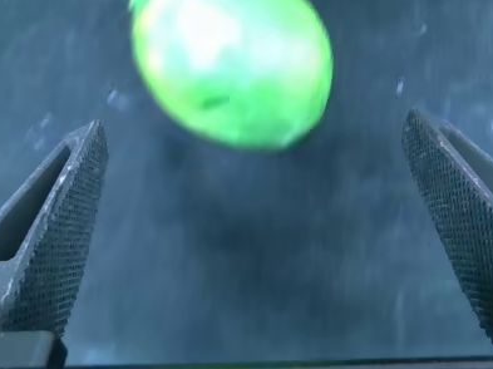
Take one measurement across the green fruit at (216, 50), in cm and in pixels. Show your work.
True size ≈ 6.9 cm
Endpoints: (134, 50), (330, 50)
Size in the image = 330 - 134 = 196 px
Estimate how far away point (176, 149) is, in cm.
20.1
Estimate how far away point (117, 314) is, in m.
0.231
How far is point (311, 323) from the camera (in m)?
0.247
